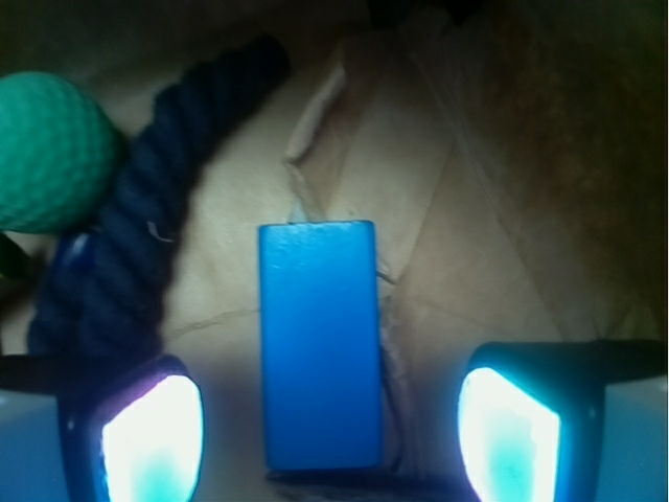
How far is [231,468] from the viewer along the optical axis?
95mm

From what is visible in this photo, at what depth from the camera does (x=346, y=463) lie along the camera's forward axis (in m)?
0.082

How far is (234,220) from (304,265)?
31 mm

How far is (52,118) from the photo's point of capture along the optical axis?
72mm

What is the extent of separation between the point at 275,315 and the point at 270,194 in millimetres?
39

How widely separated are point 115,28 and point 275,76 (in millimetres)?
47

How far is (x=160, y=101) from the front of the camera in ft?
0.282

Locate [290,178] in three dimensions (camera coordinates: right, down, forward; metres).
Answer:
(-0.008, -0.024, 0.105)

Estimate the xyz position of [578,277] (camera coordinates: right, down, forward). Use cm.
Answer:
(7.7, 0.6, 9.7)

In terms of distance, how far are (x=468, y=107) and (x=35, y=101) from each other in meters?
0.112

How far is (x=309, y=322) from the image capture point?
0.275ft

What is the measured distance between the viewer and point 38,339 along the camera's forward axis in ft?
0.268

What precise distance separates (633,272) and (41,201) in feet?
0.515

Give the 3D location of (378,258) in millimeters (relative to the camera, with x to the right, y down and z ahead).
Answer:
(18, 1, 101)

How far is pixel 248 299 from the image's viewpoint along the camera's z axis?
100 millimetres

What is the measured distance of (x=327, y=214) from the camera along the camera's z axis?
102 mm

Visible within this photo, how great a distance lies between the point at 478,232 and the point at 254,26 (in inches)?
3.55

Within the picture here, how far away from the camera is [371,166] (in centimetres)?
10.3
